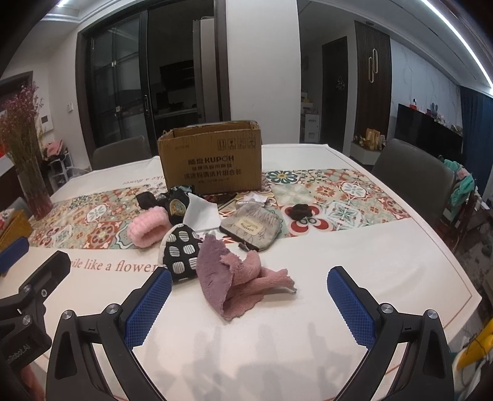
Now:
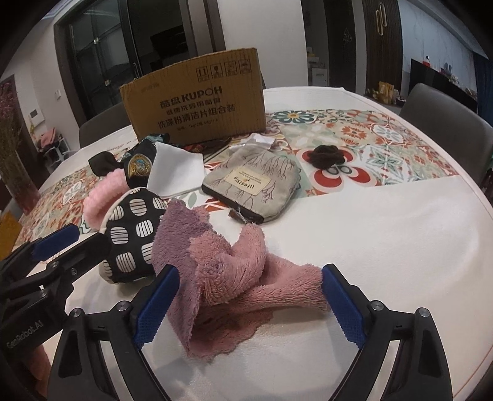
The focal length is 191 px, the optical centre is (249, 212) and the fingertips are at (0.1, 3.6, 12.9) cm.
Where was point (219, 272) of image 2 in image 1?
[240, 268]
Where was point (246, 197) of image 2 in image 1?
[248, 236]
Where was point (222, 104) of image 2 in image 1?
[233, 168]
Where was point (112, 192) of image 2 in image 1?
[156, 222]
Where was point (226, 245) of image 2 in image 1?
[240, 260]
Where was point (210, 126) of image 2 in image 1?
[222, 183]
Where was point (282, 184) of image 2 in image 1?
[270, 230]
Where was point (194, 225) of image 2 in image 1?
[222, 249]
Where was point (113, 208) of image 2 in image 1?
[168, 235]
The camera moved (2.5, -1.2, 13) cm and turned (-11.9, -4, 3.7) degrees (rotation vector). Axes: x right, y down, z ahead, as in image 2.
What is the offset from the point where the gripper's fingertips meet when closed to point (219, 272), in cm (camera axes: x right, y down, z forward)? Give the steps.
Match in image 1: (240, 268)
Lens distortion: small
Without the rotation = (240, 268) rotated by (11.9, 4, -3.7) degrees = (256, 227)
Disparity in y = 227 - 272 = -45 px
Pixels from centre = 227 - 212 = 15 px
Depth = (focal length * move down - pixels from centre * move ahead) / disparity = (191 * (-1.2) - 15 * 13) / (-45) = (-229.2 - 195) / (-45) = -424.2 / (-45) = 9.4 cm
Right of the camera: about -1.6 cm
Down from the camera: about 3.1 cm
From the fingertips = (right, down, depth) - fingertips = (-1.6, 3.1, 9.4) - (0.1, 3.6, 12.9) = (-1.7, -0.5, -3.5) cm
Between the fingers? maybe
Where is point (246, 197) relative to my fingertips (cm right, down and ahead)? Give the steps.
Match in image 1: (248, 236)
Lens distortion: small
Without the rotation = (248, 236) rotated by (11.9, 4, -3.7) degrees = (262, 196)
Disparity in x = 262 - 246 = 16 px
Pixels from centre = 262 - 249 = 13 px
Depth = (focal length * move right - pixels from centre * move ahead) / disparity = (191 * 2.5 - 13 * 13) / 16 = (477.5 - 169) / 16 = 308.5 / 16 = 19.3 cm
Right of the camera = (x - centre x) * depth / focal length = (246 - 249) * 19.3 / 191 = -0.3 cm
Down from the camera = (y - centre y) * depth / focal length = (197 - 212) * 19.3 / 191 = -1.5 cm
From the fingertips = (right, down, depth) - fingertips = (-0.3, -1.5, 19.3) - (0.1, 3.6, 12.9) = (-0.4, -5.1, 6.4) cm
Between the fingers? no
